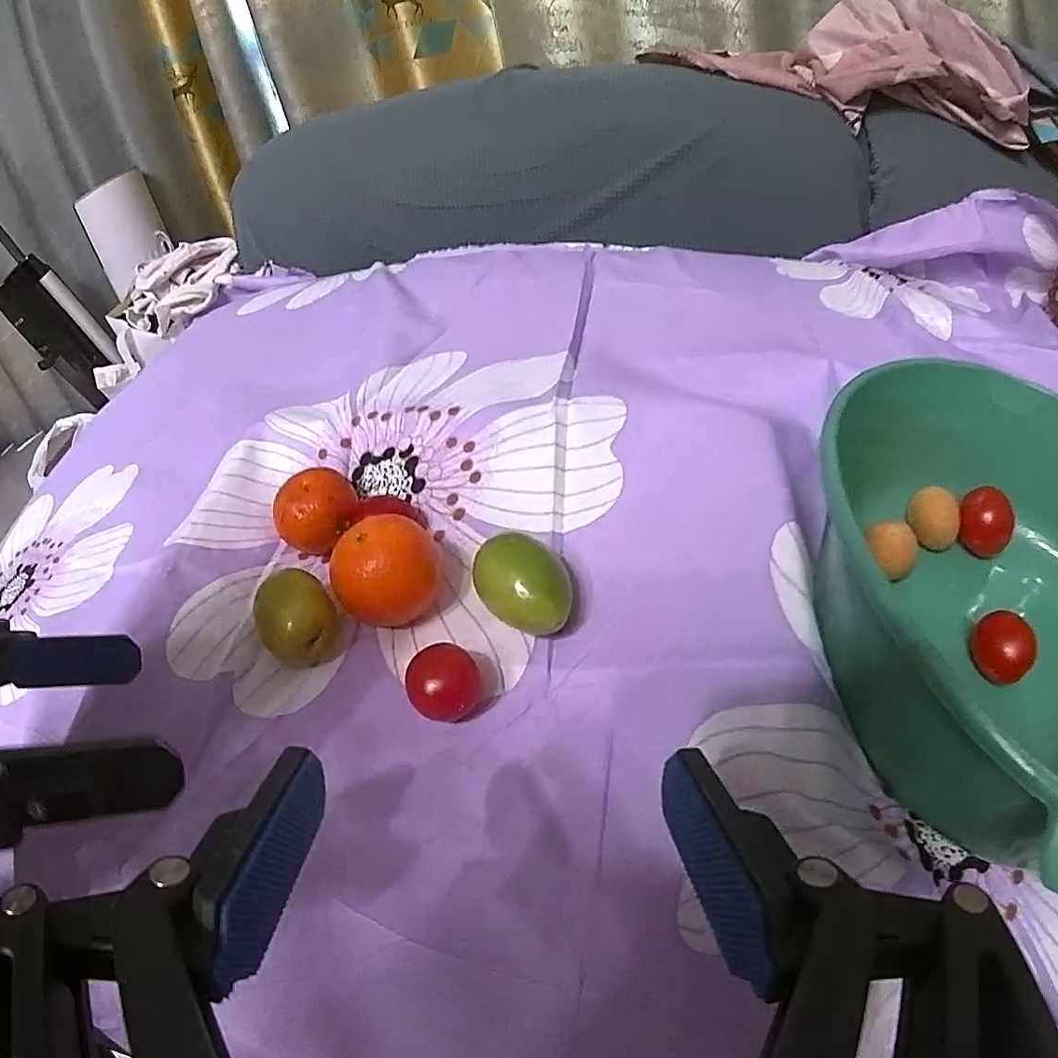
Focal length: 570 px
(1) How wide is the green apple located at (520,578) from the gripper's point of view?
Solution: Approximately 1.6 inches.
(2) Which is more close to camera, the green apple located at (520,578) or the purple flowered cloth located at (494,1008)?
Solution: The purple flowered cloth, by the look of it.
